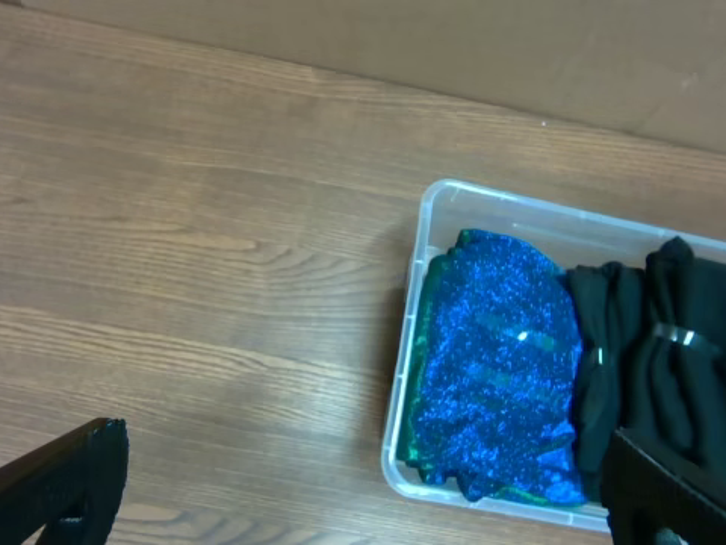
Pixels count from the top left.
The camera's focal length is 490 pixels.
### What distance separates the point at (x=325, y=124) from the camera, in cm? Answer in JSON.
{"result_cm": 62.6}

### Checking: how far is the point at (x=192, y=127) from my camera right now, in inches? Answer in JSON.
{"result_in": 23.7}

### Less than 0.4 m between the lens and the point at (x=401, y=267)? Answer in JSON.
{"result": false}

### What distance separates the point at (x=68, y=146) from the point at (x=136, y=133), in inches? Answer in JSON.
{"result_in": 3.1}

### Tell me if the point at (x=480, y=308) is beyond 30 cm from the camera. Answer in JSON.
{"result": true}

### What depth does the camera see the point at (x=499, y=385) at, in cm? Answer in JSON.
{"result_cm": 41.4}

